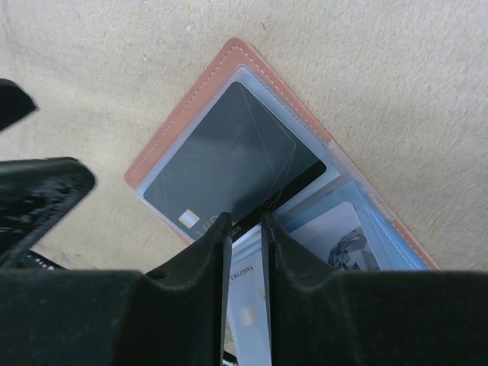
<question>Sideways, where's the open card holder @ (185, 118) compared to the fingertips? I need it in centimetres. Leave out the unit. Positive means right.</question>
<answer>-3.0</answer>
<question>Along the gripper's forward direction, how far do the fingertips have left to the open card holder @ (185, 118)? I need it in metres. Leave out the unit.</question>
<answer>0.037</answer>
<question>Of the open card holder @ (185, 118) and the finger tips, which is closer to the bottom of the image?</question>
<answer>The finger tips</answer>
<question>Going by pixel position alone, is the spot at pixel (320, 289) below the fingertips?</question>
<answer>Yes</answer>
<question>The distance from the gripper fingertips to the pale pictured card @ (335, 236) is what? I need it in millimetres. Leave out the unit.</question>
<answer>45</answer>
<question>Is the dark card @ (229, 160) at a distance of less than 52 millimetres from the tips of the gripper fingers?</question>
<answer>Yes</answer>
